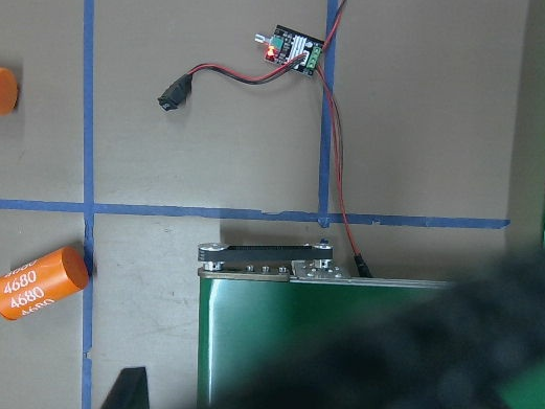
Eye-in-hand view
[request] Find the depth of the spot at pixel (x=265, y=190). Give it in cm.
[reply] 49 centimeters or so.
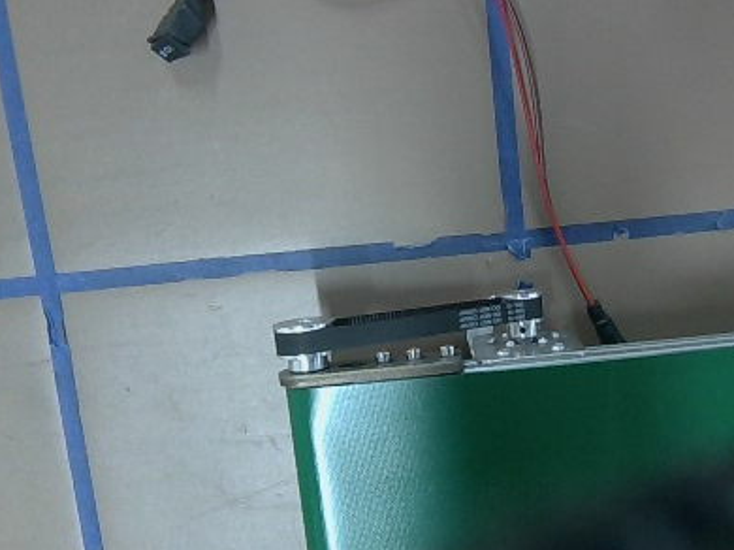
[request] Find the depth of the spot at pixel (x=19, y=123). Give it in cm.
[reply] 45 centimeters or so.
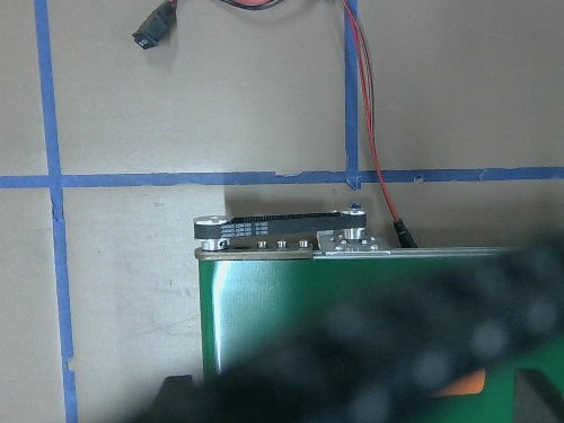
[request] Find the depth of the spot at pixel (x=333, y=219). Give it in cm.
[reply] 38 centimeters or so.
